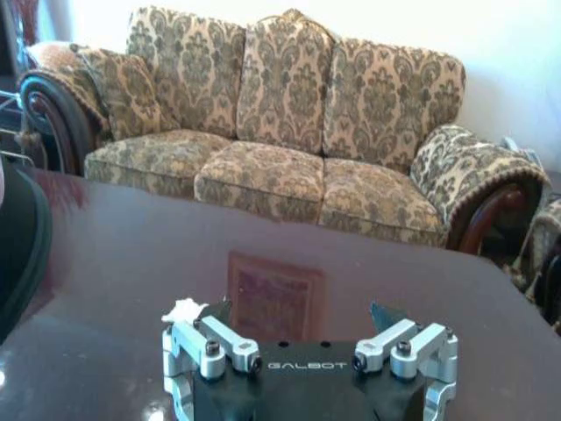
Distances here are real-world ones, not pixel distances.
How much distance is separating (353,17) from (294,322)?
176.7 centimetres

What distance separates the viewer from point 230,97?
1742 millimetres

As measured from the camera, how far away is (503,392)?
45.3 centimetres

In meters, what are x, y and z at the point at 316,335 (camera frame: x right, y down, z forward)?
(0.061, 0.160, 0.504)

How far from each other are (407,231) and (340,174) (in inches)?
16.45

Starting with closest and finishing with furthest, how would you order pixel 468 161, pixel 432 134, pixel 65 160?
pixel 468 161, pixel 65 160, pixel 432 134

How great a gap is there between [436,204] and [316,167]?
57.9 centimetres

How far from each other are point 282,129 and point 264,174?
0.537 m

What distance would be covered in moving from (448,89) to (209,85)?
4.526 feet

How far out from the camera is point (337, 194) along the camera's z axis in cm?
123.0

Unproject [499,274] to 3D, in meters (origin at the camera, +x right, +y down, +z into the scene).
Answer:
(0.582, 0.121, 0.758)

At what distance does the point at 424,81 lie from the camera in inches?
62.14

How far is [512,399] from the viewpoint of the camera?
444mm

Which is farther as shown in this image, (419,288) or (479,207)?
(479,207)

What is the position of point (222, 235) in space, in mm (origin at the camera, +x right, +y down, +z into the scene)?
(-159, 40, 755)

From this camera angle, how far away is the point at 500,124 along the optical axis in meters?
1.865

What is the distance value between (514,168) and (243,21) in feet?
5.465

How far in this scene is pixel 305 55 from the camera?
1667 mm

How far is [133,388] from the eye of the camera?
0.385m

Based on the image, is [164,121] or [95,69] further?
[164,121]

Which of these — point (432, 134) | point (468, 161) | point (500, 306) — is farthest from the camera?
point (432, 134)

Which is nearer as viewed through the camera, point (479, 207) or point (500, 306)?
point (500, 306)

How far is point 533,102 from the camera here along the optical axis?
5.931 feet
